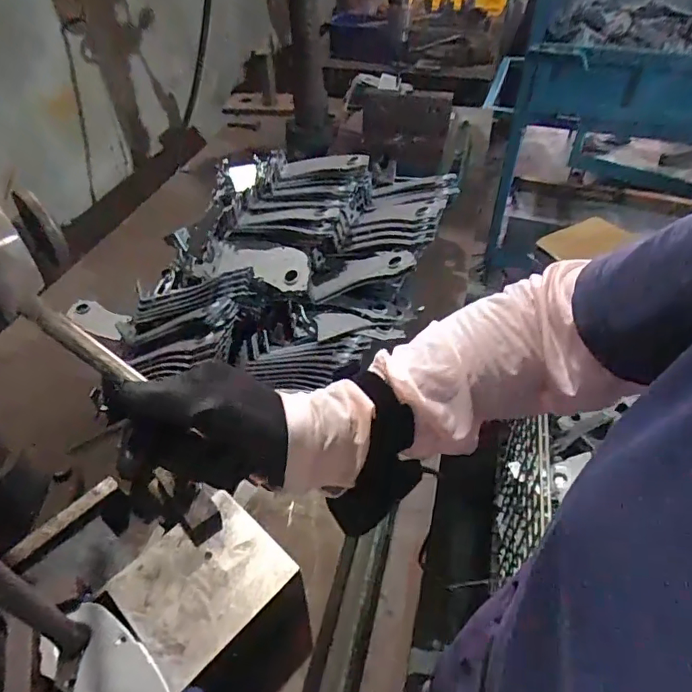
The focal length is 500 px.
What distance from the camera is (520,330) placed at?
35.3 cm

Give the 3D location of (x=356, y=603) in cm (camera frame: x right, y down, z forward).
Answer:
(1.1, 26.2, 51.9)

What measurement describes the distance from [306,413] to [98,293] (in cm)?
93.7

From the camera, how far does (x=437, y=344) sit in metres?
0.350

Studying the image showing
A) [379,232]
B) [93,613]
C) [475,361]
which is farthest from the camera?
[379,232]

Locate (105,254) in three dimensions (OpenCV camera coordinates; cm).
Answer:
(-51.3, -19.7, 106.6)

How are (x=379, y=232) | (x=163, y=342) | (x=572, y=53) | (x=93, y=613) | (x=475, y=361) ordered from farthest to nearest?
1. (x=572, y=53)
2. (x=379, y=232)
3. (x=163, y=342)
4. (x=93, y=613)
5. (x=475, y=361)

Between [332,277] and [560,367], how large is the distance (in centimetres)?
52.8

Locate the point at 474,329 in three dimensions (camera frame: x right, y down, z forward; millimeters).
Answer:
(93, -12, 359)

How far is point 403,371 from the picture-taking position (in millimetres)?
337

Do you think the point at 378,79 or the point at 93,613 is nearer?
the point at 93,613

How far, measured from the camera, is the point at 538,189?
2.163m

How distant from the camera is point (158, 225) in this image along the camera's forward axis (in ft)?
3.573

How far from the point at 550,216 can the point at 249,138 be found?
1269 mm

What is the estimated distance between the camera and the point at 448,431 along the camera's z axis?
336 millimetres

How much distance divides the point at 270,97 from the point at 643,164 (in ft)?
6.344

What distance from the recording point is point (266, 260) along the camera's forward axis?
77.9cm

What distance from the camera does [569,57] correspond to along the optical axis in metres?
1.324

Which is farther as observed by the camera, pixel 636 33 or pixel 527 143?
pixel 527 143

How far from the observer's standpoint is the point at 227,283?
73.1cm

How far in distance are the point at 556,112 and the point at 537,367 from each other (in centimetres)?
146.7

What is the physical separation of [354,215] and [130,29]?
3.435 feet

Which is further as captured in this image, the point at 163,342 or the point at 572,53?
the point at 572,53
